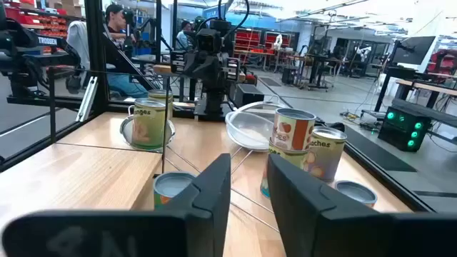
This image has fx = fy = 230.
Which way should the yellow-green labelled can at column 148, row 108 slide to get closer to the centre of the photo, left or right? Right
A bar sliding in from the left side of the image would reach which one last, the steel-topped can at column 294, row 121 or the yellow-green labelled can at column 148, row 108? The steel-topped can
